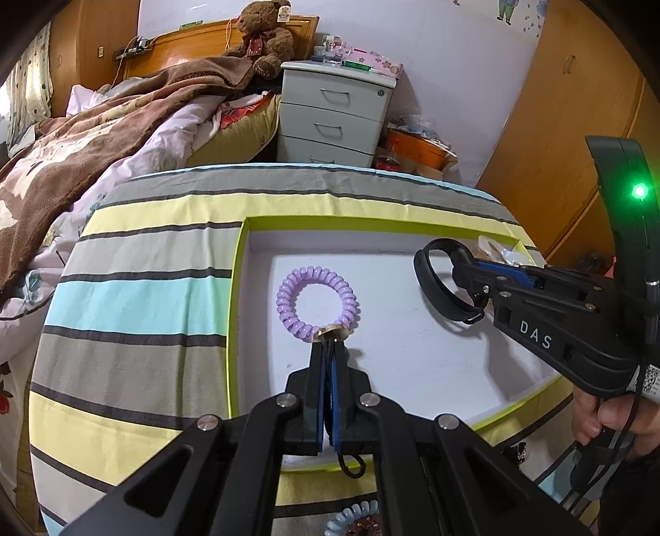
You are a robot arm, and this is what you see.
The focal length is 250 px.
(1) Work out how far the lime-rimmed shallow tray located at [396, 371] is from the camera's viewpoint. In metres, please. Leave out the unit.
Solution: 0.147
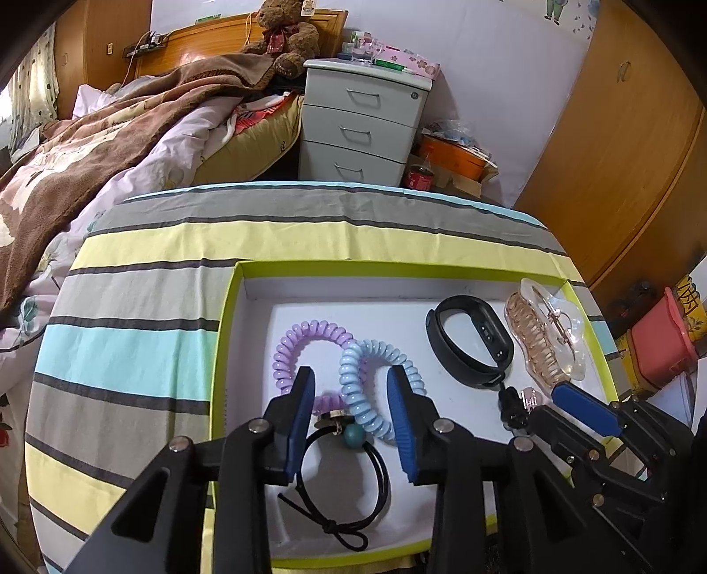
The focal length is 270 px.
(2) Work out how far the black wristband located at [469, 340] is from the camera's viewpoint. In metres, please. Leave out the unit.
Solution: 0.176
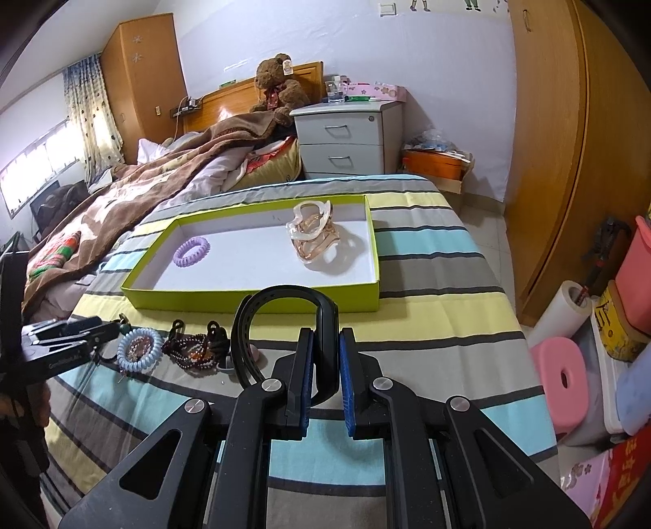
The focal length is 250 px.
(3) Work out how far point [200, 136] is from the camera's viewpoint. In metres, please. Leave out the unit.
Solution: 1.144
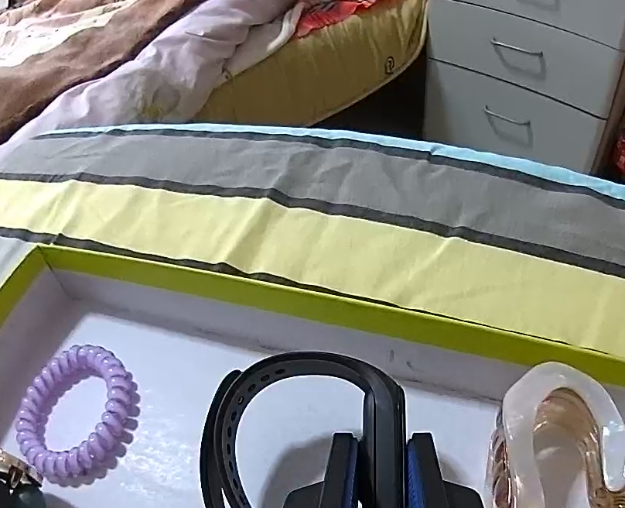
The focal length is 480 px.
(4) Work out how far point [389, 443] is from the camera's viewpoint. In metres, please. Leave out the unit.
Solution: 0.108
